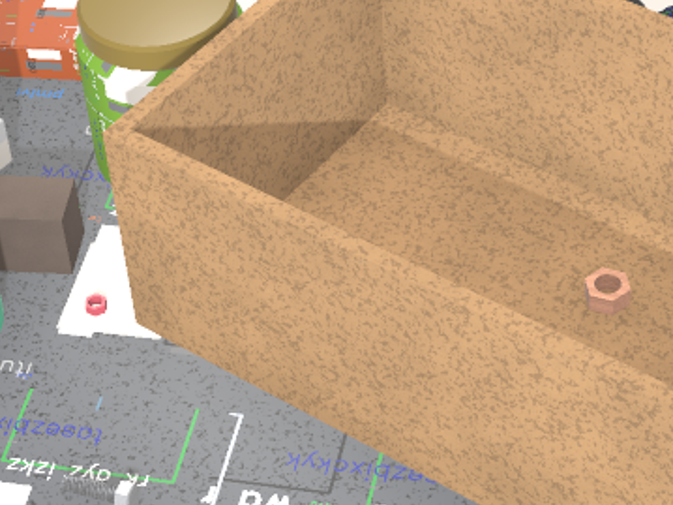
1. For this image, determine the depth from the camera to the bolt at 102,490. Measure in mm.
977 millimeters.
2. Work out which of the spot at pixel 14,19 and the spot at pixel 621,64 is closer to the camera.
The spot at pixel 621,64.
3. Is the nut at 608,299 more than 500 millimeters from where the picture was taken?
Yes.
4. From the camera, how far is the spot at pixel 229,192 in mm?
946 millimeters.
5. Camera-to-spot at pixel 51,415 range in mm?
1023 millimeters.
